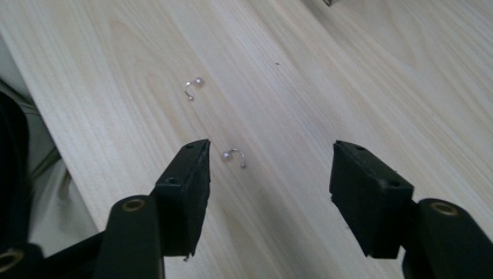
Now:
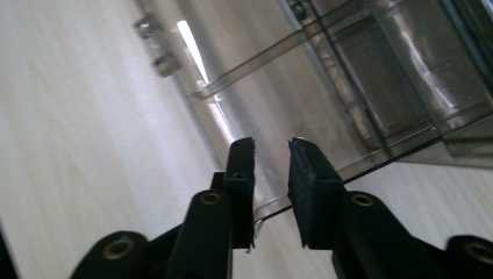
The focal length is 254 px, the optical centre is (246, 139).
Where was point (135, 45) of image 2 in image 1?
out of view
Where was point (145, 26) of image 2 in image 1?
out of view
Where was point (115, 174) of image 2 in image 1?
[164, 25]
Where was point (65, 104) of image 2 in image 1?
out of view
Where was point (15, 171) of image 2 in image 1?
[47, 34]
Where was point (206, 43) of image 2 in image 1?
out of view
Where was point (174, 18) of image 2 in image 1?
out of view
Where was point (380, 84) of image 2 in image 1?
out of view
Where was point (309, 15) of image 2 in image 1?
out of view
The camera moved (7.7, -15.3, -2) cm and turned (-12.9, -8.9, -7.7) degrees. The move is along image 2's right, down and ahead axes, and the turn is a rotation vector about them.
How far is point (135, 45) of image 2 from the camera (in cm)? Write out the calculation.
Same point in image 1: out of view, so can't triangulate
Depth: about 18.6 cm
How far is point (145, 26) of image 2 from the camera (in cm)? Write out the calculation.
Same point in image 1: out of view, so can't triangulate
Depth: about 13.9 cm
